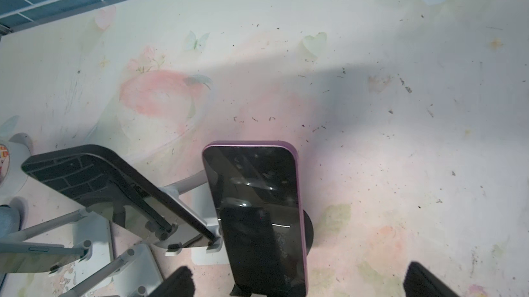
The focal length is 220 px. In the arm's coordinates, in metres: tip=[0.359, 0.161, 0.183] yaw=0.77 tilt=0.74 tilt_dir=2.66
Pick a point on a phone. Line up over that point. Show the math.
Phone: at (250, 170)
Spot straight below the gripper: (332, 230)
Offset right in the picture ≈ -0.043 m
Offset up in the picture ≈ 0.051 m
Picture right, in the arm's axes = (cos(yaw), sin(yaw)) = (cos(0.77), sin(0.77)) = (0.718, 0.696)
Picture up, in the arm's axes = (-sin(yaw), cos(yaw)) = (-0.696, 0.718)
Move = offset right · picture right + offset up · picture up = -0.043 · (0.718, 0.696) + 0.051 · (-0.696, 0.718) = (-0.066, 0.007) m
Goal = tip + move = (0.359, 0.161) + (-0.066, 0.007) = (0.293, 0.168) m
Length of the move = √((-0.066)² + 0.007²) = 0.066 m
Lined up before moving (within 0.02 m)? 0.066 ≥ 0.02, so no
